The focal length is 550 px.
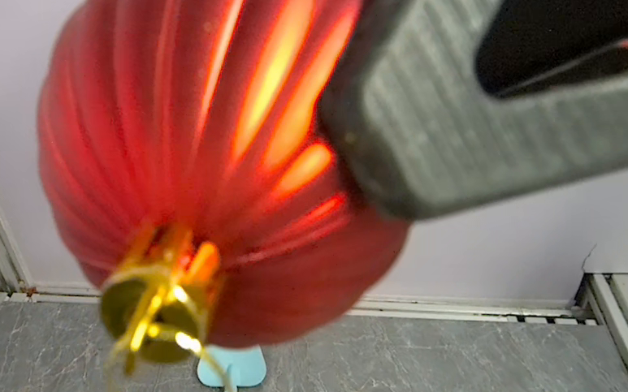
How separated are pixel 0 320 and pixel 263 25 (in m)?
0.711

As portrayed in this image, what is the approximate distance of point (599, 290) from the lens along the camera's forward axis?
2.249 feet

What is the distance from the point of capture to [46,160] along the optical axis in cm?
6.6

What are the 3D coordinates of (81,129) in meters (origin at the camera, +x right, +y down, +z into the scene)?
(-0.028, -0.008, 0.061)

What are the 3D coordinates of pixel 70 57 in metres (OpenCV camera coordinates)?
(-0.031, -0.017, 0.065)

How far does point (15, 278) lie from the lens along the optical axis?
2.246 ft

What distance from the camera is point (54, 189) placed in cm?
6.6

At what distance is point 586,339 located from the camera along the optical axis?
2.087 feet

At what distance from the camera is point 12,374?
1.865 feet

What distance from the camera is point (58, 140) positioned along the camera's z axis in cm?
6.3

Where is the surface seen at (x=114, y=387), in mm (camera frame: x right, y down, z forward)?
(-213, 193, 551)

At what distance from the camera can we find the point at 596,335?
2.096ft

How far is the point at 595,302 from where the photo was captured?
69.6cm

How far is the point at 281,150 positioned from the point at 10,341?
67.8cm
